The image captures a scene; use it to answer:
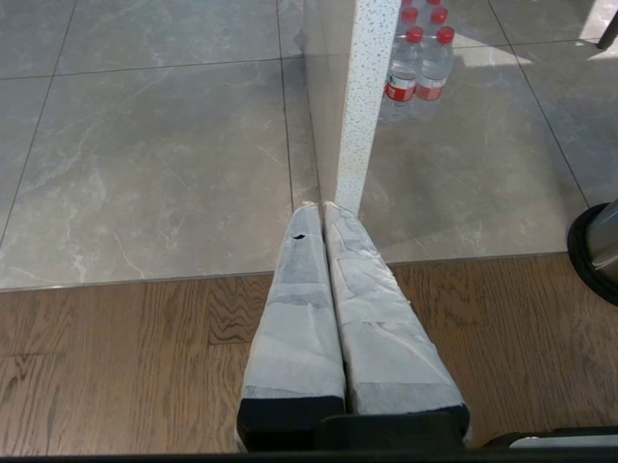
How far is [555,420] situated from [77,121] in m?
1.164

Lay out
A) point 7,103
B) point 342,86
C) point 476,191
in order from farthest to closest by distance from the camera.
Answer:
point 7,103
point 476,191
point 342,86

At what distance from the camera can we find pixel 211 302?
2.521 ft

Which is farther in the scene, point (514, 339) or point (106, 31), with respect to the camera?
point (106, 31)

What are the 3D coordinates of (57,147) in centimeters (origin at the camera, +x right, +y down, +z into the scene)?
(-59.2, -19.8, 94.8)

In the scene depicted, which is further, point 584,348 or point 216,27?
point 216,27

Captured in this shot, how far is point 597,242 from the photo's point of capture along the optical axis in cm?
78.6

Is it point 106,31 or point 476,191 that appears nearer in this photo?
point 476,191

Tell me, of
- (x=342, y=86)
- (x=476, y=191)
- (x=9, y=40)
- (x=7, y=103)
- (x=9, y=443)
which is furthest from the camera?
(x=9, y=40)

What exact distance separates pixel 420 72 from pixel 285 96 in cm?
32.4

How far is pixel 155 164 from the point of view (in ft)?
3.044

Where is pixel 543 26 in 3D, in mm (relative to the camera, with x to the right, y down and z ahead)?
(634, -558, 1178)

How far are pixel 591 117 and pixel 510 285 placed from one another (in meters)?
0.508

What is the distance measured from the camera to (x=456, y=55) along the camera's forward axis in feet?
3.674

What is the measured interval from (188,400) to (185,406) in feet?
0.036

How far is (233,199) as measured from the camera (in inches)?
34.88

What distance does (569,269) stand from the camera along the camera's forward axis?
0.822m

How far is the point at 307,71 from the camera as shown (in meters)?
1.016

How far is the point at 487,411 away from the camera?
2.289 ft

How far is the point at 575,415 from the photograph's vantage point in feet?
2.288

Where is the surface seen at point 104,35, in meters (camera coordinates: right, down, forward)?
(-0.582, -0.560, 1.157)

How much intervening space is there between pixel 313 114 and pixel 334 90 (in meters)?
0.372

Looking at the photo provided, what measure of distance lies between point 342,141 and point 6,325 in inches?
27.55
